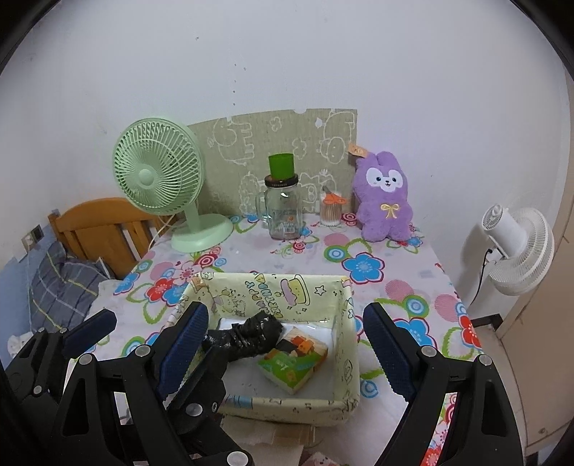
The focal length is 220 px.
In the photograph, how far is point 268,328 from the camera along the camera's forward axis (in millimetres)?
250

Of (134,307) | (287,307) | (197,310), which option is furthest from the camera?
(134,307)

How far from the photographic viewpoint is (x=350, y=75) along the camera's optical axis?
1.390ft

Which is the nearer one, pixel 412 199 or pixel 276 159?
pixel 276 159

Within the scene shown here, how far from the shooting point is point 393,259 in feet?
1.360

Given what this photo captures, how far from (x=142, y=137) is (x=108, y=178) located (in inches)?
19.01

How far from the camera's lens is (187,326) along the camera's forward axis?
86 millimetres

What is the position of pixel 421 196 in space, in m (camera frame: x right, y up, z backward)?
(0.390, 0.110, -0.557)

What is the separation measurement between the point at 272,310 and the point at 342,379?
0.139 m

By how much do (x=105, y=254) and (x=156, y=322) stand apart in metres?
0.763

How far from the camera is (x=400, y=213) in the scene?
447mm

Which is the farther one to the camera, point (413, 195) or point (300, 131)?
point (413, 195)

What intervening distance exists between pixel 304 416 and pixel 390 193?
44.8 cm

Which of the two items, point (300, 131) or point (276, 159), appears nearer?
point (276, 159)

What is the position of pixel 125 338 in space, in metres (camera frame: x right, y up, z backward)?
(-0.285, -0.180, -0.281)

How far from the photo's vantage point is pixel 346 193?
1.925 feet

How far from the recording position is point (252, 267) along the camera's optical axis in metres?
0.435

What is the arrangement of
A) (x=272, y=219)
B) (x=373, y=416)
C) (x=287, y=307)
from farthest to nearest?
1. (x=272, y=219)
2. (x=287, y=307)
3. (x=373, y=416)

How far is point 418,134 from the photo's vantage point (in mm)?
472

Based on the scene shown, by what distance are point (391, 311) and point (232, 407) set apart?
0.881 feet

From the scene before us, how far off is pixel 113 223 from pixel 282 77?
30.88 inches

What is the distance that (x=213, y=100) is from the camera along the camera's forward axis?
0.483 meters

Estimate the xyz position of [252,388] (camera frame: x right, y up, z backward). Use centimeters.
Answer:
(-4.2, -18.7, -21.8)
